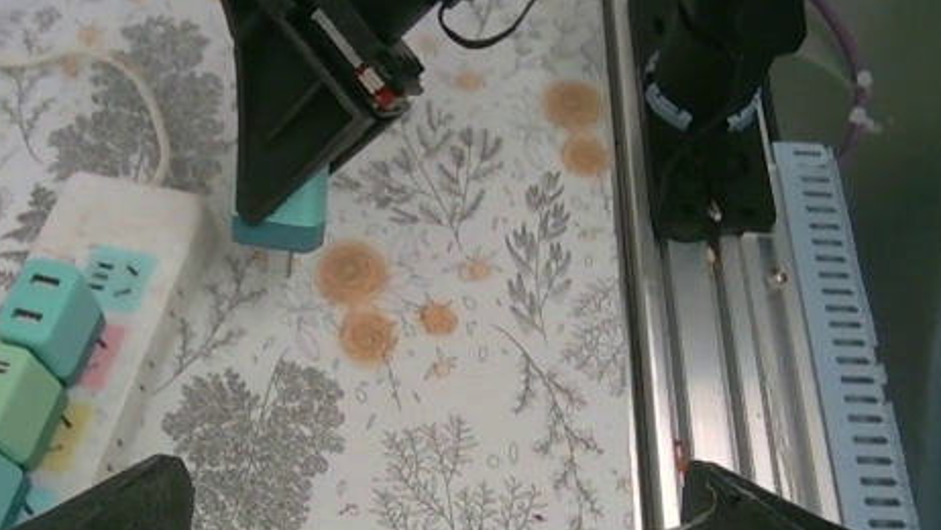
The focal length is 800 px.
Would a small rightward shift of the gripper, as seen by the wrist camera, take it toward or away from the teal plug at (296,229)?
Away from

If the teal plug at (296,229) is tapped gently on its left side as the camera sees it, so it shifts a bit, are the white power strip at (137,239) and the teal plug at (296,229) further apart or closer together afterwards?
Further apart

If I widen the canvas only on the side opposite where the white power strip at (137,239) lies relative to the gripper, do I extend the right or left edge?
Right

